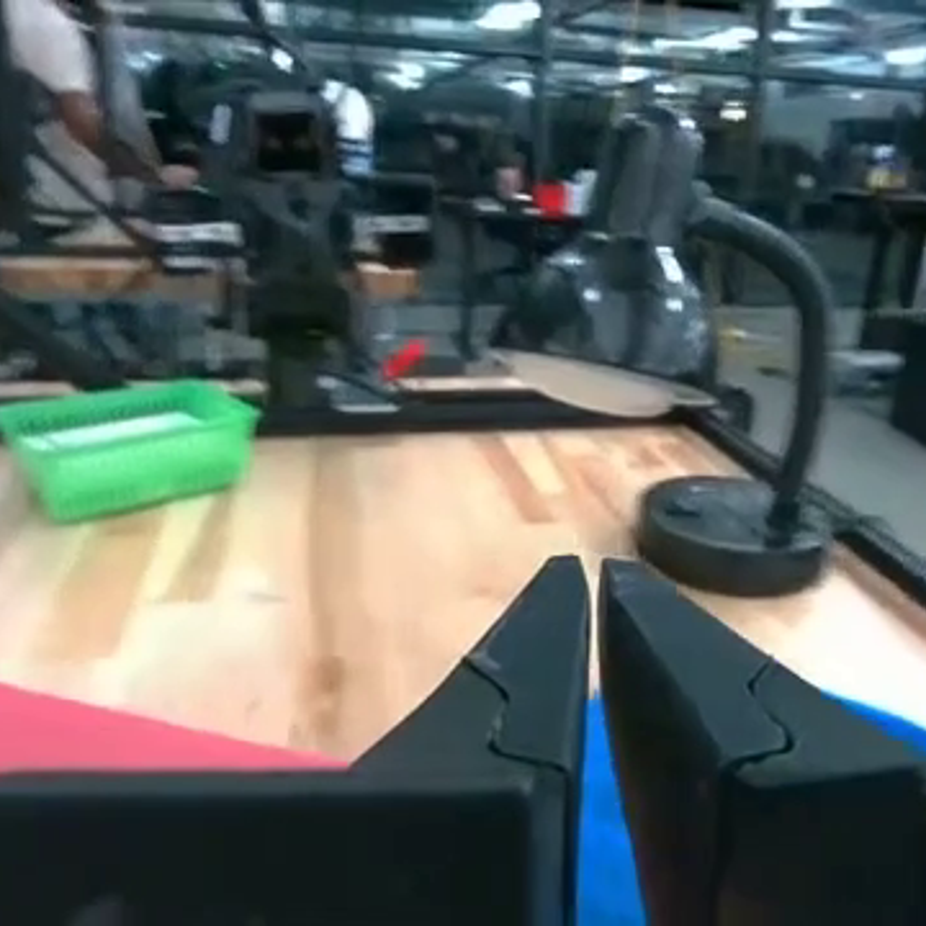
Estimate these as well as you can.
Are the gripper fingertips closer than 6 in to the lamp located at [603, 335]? No.
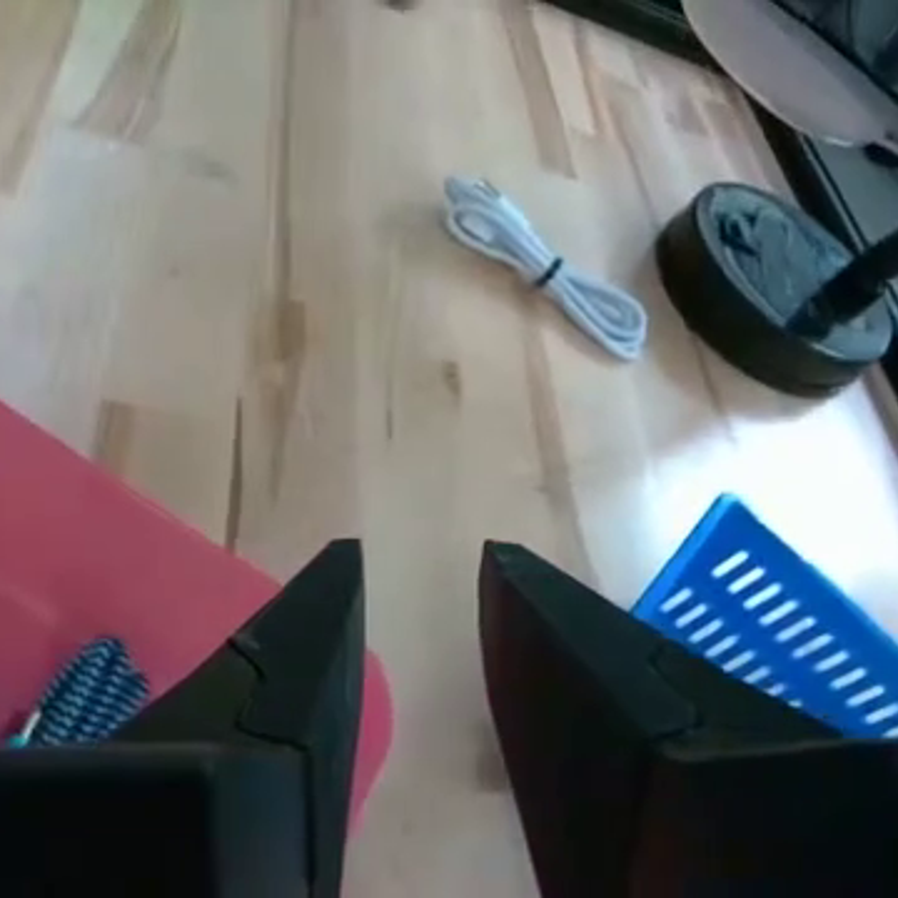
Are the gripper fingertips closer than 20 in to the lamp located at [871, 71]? Yes.
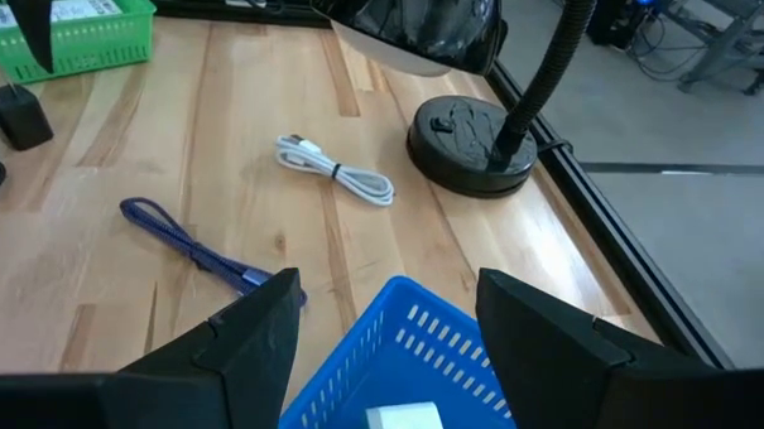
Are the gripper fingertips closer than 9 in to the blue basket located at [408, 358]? Yes.
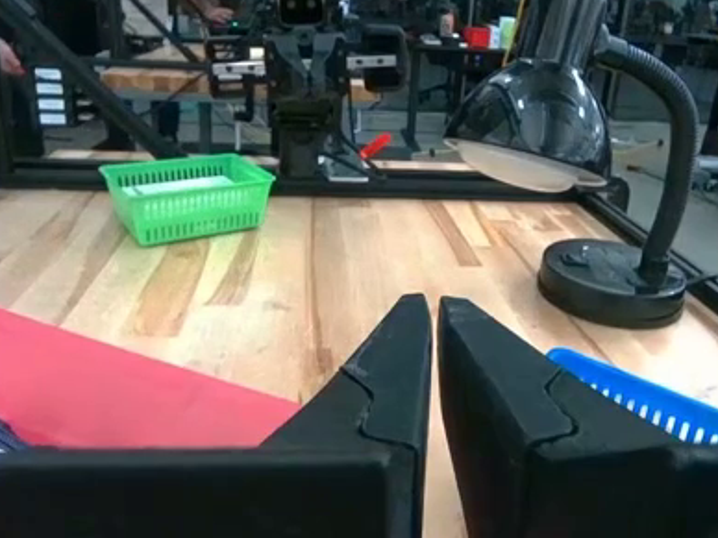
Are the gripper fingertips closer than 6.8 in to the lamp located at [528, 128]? No.
